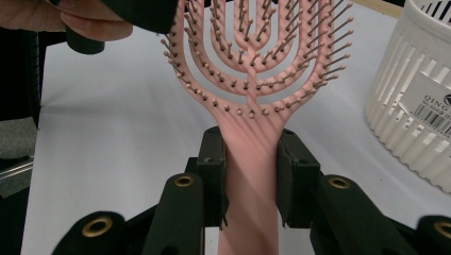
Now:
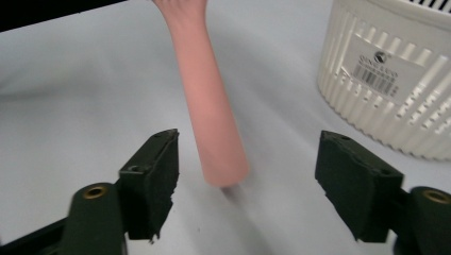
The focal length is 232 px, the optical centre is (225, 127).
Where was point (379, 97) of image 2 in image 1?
[444, 141]
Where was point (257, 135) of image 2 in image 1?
hidden
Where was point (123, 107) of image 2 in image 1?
[164, 124]
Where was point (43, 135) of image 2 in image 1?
[89, 146]
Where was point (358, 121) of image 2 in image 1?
[415, 163]
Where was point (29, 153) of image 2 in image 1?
[76, 163]
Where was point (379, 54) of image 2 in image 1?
[449, 96]
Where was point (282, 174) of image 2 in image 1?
hidden
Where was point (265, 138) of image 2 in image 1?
hidden
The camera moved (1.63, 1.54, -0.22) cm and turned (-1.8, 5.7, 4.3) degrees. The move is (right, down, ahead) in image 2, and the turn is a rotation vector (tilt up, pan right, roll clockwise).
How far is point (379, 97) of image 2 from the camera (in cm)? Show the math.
Same point in image 1: (444, 141)
Lens distortion: small
Without the rotation = (444, 141) rotated by (1.8, -5.7, -4.3) degrees = (404, 119)
Shift in x = 404 - 379 = 25 px
Pixels from centre = 404 - 225 = 179 px
Depth = (focal length * move right - pixels from centre * move ahead) / shift = (232 * 1.63 - 179 * (-0.22)) / 25 = (378.16 - (-39.38)) / 25 = 417.54 / 25 = 16.7 cm
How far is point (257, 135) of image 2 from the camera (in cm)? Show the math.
Same point in image 1: hidden, so can't triangulate
Depth by eye: about 19.9 cm
